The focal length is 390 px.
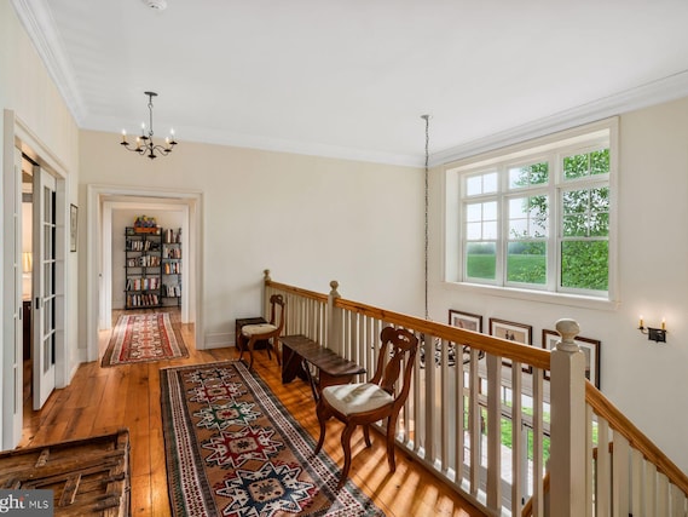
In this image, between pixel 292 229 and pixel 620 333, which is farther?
pixel 292 229

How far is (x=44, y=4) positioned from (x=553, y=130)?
189 inches

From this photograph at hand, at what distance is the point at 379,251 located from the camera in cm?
622

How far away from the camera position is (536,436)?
5.49 feet

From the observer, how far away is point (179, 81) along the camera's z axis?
3.65 metres

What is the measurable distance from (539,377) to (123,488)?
1573 mm

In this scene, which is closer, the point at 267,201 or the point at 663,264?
the point at 663,264

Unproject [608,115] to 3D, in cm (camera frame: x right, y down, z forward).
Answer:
(276, -148, 399)

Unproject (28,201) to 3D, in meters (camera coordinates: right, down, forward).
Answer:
(-4.30, -0.77, 5.50)

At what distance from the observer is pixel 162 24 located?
8.99 ft

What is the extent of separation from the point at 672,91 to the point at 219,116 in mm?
4556

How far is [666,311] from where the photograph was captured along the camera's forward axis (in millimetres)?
3533

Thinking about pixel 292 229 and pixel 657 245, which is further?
pixel 292 229

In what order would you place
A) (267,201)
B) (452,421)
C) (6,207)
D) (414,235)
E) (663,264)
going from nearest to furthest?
1. (6,207)
2. (663,264)
3. (452,421)
4. (267,201)
5. (414,235)

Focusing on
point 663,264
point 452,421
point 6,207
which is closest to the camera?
point 6,207

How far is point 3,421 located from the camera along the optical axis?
2136mm

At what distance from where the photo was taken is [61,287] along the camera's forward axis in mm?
3784

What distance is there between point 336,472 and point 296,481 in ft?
0.77

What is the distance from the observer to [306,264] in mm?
5697

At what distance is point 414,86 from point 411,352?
8.58 feet

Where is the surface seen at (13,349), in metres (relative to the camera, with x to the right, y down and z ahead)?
(-1.77, 0.49, 2.16)

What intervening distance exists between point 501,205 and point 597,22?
10.2 ft

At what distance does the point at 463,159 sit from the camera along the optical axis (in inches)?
229
